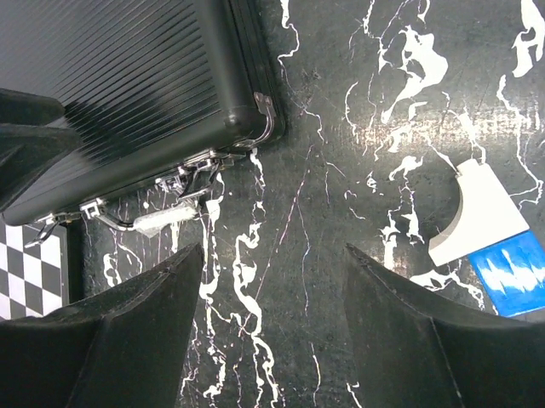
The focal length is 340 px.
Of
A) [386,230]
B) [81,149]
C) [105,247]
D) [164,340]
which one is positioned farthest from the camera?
[105,247]

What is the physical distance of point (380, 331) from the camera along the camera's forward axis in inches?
3.69

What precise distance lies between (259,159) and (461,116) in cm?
14.0

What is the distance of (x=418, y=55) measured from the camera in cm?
20.3

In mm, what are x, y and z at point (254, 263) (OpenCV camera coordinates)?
(-15, 46, 276)

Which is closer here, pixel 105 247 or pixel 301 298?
pixel 301 298

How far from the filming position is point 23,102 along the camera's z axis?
0.236 metres

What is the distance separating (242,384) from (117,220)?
0.195 m

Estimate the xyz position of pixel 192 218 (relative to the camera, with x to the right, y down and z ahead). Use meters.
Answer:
(-0.072, 0.010, 0.299)

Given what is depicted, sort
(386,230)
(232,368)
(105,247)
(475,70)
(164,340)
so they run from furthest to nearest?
(105,247) → (232,368) → (386,230) → (475,70) → (164,340)

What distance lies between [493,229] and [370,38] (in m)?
0.138

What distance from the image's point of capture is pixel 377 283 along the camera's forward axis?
0.096 metres

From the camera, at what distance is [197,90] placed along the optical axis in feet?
0.658

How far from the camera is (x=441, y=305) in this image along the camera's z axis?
80 millimetres

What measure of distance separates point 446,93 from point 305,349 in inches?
8.27

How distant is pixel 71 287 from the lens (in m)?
0.369

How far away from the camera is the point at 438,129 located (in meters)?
0.204

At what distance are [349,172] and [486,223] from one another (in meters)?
0.089

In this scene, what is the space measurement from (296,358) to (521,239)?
0.183m

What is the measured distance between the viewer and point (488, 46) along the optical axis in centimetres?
18.7

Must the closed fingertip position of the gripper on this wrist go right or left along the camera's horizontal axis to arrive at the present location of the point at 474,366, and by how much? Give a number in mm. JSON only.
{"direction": "right", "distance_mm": 34}

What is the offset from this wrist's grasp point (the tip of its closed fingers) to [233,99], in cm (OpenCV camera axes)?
(-2.1, -8.2, 4.2)

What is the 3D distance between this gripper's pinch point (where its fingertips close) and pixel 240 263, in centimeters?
13.8

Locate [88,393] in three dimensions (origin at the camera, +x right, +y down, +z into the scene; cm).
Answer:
(-3.6, 3.6, 6.4)

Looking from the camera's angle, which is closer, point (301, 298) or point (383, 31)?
point (383, 31)

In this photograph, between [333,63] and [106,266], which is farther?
[106,266]

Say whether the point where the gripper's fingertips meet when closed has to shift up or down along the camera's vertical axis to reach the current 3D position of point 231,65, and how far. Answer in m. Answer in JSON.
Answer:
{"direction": "up", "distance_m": 0.101}
